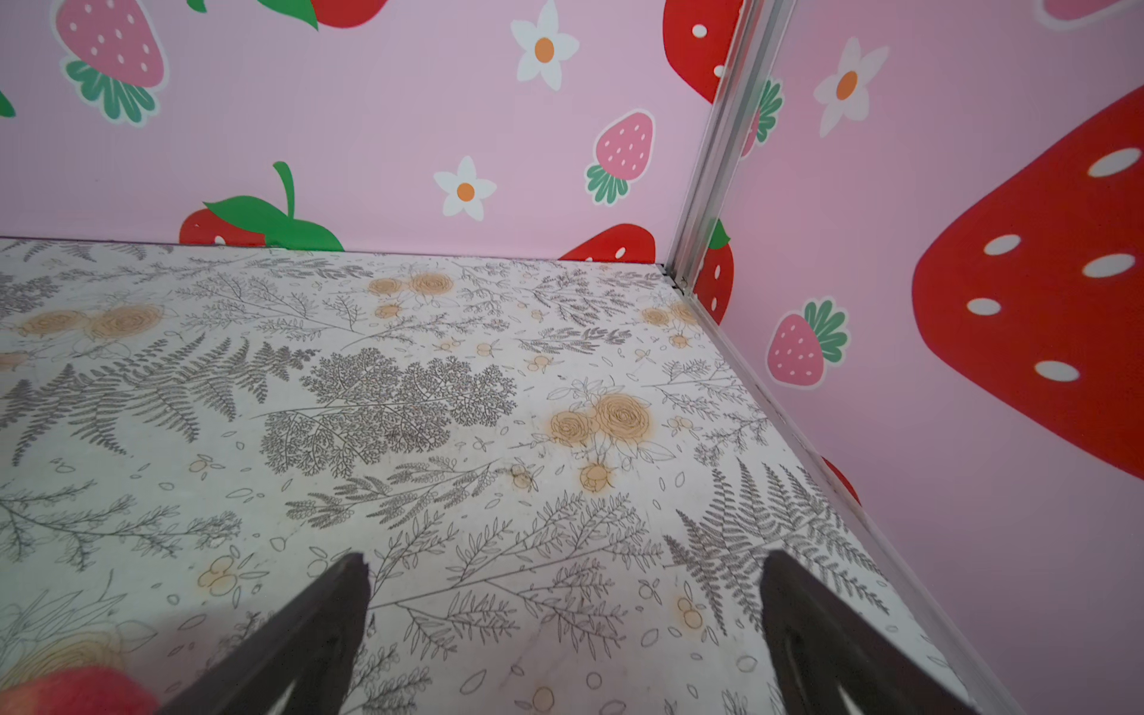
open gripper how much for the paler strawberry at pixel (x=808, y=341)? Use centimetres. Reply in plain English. The paler strawberry at pixel (x=808, y=341) is roughly 5.5 cm across.
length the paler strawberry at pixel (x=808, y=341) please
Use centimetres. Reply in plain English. Tip to tip, the paler strawberry at pixel (x=808, y=341) measures about 8.5 cm.
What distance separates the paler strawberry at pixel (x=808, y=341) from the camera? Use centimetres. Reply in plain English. Relative to the camera, the paler strawberry at pixel (x=808, y=341) sits at a depth of 35.7 cm.
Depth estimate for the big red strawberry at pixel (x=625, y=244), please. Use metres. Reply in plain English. Relative to the camera, the big red strawberry at pixel (x=625, y=244) sits at a depth of 0.500 m.
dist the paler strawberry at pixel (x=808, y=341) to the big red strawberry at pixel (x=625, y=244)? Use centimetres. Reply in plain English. Taking depth into account, the paler strawberry at pixel (x=808, y=341) and the big red strawberry at pixel (x=625, y=244) are 23.1 cm apart.
